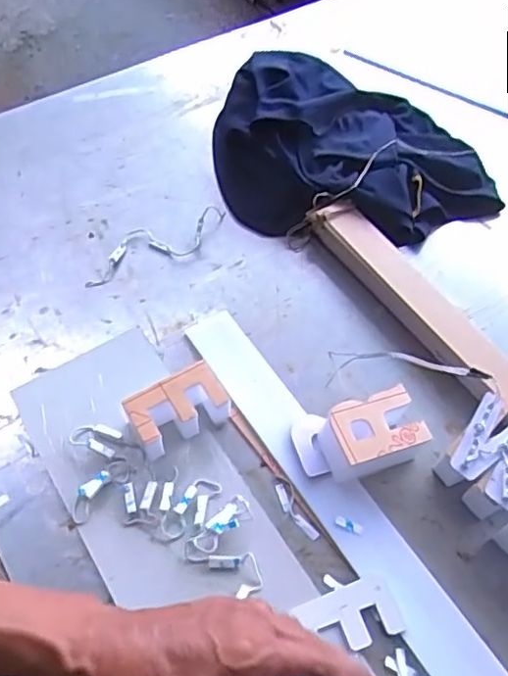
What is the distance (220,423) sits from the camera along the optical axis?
57.1cm

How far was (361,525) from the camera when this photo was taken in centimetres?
52.2

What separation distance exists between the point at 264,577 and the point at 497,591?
0.191 m

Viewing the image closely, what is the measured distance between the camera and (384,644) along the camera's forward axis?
47.8cm

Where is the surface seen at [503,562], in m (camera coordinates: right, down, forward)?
(0.209, 0.189, 0.521)

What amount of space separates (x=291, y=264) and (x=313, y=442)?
216mm

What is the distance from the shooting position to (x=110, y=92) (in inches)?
32.21

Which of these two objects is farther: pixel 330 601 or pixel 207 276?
pixel 207 276

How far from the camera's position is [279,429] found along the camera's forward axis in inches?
22.12

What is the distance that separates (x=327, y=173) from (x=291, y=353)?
0.732ft

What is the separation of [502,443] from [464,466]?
0.138 ft

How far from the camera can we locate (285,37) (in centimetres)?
94.4

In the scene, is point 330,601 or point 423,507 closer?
point 330,601

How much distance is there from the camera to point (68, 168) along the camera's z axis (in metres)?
0.724

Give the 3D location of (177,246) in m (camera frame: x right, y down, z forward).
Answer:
(-0.084, -0.101, 0.680)

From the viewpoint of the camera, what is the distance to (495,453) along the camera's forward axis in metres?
0.522

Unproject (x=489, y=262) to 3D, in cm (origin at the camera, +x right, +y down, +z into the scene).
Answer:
(26.7, -8.6, 70.1)

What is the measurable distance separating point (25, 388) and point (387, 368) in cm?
34.2

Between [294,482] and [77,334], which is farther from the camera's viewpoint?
[77,334]

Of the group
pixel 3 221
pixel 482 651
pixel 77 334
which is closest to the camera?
pixel 482 651

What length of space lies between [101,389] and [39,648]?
28.2 cm

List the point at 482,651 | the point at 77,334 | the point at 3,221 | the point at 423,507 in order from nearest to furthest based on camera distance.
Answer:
the point at 482,651, the point at 423,507, the point at 77,334, the point at 3,221

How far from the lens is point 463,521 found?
0.535 meters
